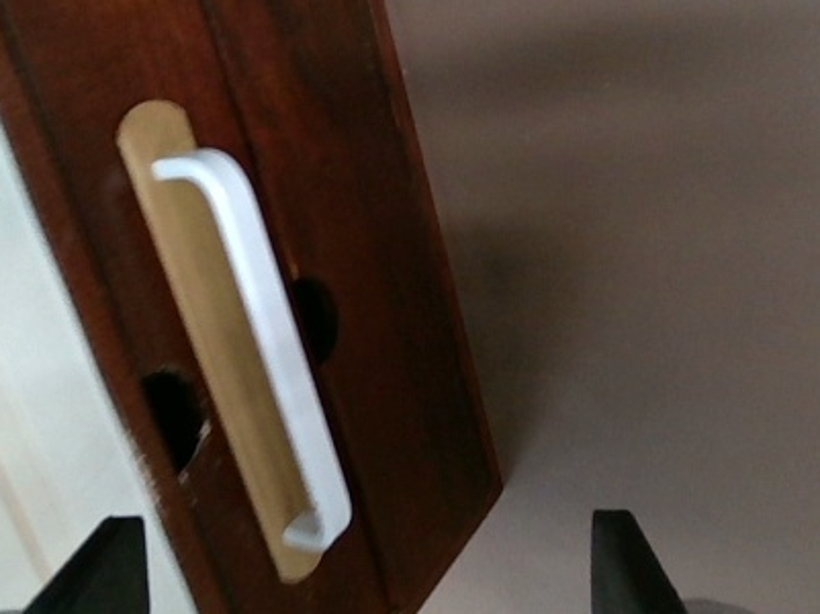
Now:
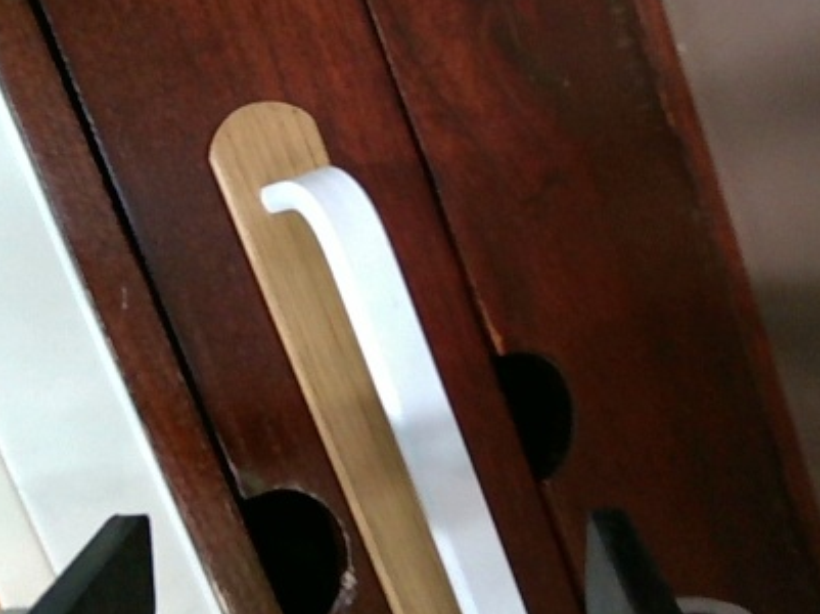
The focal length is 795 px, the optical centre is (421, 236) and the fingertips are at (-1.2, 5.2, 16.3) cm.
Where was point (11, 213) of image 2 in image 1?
out of view
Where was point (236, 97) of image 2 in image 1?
[133, 96]
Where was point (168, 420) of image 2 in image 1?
[95, 323]
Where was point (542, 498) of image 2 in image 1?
[320, 375]
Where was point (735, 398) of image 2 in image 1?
[431, 309]
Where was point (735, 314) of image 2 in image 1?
[432, 252]
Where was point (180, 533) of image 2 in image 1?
[103, 399]
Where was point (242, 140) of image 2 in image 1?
[140, 127]
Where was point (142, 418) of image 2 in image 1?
[79, 321]
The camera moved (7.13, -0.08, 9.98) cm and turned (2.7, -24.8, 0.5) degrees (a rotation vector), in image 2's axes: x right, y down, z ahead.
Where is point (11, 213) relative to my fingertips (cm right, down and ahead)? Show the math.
Match in image 1: out of view, so can't triangulate
Depth by eye ≈ 17.3 cm
Right of the camera = (x − centre x) × depth ÷ focal length = (11 − 421) × 17.3 ÷ 795 = -8.9 cm
Down from the camera = (y − centre y) × depth ÷ focal length = (213 − 236) × 17.3 ÷ 795 = -0.5 cm
From the fingertips = (right, down, depth) − fingertips = (-8.9, -0.5, 17.3) − (-1.2, 5.2, 16.3) = (-7.7, -5.7, 1.0) cm
Between the fingers? no
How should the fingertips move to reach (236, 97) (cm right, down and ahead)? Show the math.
Match in image 1: (133, 96)
Lens distortion: small
Corrected for the turn = (133, 96) rotated by (-2.7, 24.8, -0.5) degrees = (489, 143)
Parallax in x = 489 − 236 = 253 px
Pixels from centre = 489 − 421 = 68 px
Depth = (focal length × move right − pixels from centre × move ahead) ÷ parallax = (795 × 7.13 − 68 × 9.98) ÷ 253 = (5668.35 − 678.64) ÷ 253 = 4989.71 ÷ 253 = 19.7 cm
Right of the camera = (x − centre x) × depth ÷ focal length = (236 − 421) × 19.7 ÷ 795 = -4.6 cm
Down from the camera = (y − centre y) × depth ÷ focal length = (97 − 236) × 19.7 ÷ 795 = -3.4 cm
From the fingertips = (right, down, depth) − fingertips = (-4.6, -3.4, 19.7) − (-1.2, 5.2, 16.3) = (-3.4, -8.6, 3.4) cm
Between the fingers? no
